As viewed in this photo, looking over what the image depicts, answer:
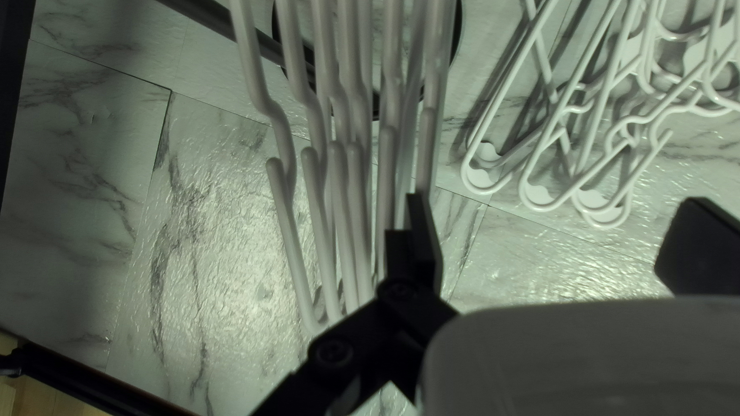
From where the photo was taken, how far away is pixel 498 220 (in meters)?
0.361

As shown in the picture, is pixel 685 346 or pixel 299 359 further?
pixel 299 359

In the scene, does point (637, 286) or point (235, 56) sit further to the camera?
point (235, 56)

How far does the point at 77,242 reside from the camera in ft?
1.420

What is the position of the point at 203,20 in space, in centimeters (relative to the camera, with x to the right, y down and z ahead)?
(-6.8, -8.1, 17.2)

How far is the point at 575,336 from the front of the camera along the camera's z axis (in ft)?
0.251

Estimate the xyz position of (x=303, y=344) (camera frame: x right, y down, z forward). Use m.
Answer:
(-0.066, 0.122, 0.409)

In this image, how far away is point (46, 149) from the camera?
16.62 inches

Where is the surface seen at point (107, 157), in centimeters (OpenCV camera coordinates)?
(-25.7, -6.0, 41.3)

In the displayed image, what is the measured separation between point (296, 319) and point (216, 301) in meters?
0.083

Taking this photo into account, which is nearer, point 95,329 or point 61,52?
point 61,52

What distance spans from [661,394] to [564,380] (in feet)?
0.048

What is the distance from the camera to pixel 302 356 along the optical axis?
41.1cm

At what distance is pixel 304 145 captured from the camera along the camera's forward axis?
38.0 centimetres

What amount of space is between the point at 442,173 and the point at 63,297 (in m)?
0.412

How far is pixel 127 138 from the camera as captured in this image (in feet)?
1.334

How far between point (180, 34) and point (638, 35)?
0.380 m

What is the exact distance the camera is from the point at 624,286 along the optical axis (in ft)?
1.153

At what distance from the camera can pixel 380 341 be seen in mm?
101

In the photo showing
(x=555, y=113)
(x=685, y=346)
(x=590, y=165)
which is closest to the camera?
(x=685, y=346)

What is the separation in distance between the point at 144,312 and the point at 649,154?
48.0 cm

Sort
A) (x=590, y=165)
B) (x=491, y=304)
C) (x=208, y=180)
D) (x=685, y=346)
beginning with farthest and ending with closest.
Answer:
(x=208, y=180) > (x=491, y=304) > (x=590, y=165) > (x=685, y=346)

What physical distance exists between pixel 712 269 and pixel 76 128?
495mm
